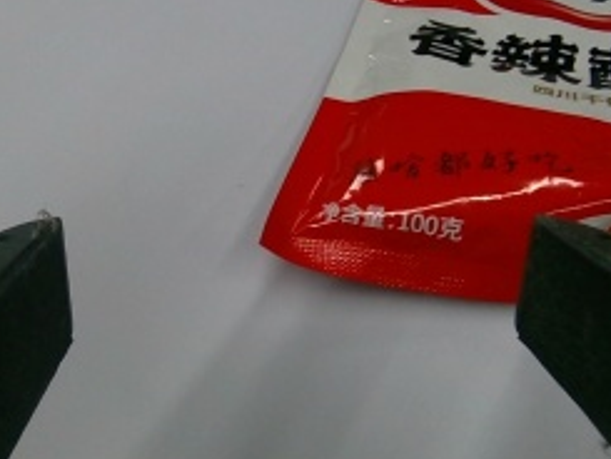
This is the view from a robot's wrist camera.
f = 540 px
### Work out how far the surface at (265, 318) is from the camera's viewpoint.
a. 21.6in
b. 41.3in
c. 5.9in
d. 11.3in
c. 5.9in

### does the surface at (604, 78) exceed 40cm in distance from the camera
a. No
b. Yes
a. No

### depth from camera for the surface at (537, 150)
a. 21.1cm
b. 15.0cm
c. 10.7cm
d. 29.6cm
b. 15.0cm

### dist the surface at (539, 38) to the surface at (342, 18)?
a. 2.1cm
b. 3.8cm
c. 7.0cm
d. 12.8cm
c. 7.0cm

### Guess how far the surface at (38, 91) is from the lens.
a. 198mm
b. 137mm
a. 198mm

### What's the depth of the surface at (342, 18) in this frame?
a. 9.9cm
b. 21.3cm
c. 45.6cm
b. 21.3cm

